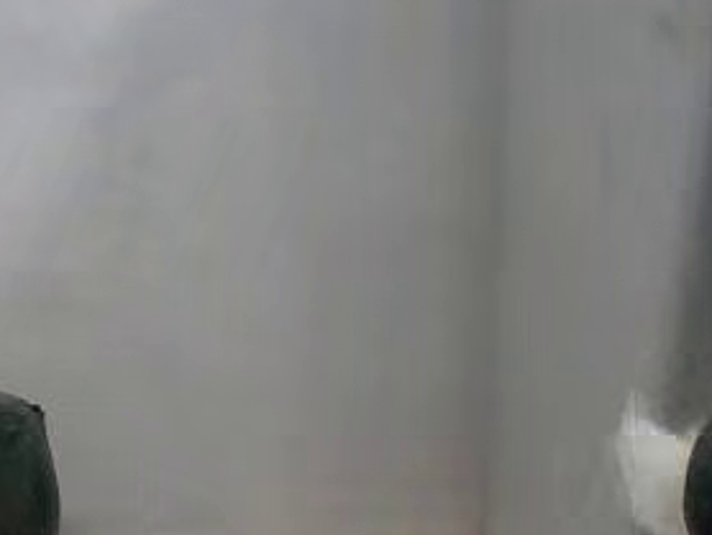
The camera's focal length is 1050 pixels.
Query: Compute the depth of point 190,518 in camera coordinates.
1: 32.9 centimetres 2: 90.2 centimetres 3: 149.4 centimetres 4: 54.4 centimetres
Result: 2
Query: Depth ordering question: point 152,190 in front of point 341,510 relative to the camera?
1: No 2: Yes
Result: 2
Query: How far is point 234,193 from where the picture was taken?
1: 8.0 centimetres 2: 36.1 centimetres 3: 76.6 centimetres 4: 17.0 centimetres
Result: 3
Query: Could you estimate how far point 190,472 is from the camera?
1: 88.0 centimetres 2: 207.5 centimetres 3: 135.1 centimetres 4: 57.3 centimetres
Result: 1
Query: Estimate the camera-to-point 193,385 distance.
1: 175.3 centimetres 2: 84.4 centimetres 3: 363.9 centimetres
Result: 2
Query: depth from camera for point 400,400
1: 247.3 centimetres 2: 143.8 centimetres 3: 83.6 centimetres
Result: 3
